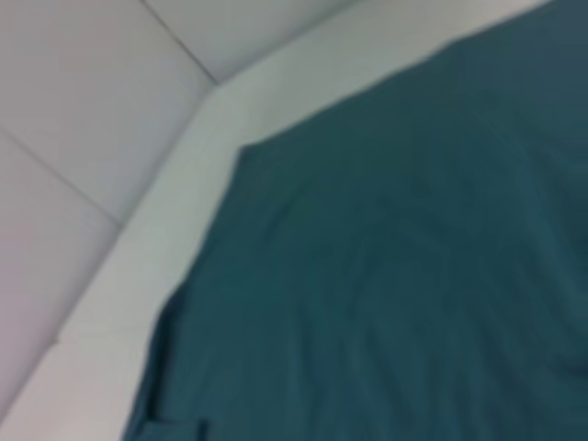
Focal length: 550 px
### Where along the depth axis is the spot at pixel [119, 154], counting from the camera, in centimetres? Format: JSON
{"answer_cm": 97.9}

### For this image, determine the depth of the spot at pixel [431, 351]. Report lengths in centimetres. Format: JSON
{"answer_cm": 34.9}

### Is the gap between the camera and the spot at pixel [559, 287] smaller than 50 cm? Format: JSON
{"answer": true}

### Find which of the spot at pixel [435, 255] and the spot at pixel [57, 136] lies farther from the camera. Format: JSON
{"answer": "spot at pixel [57, 136]"}

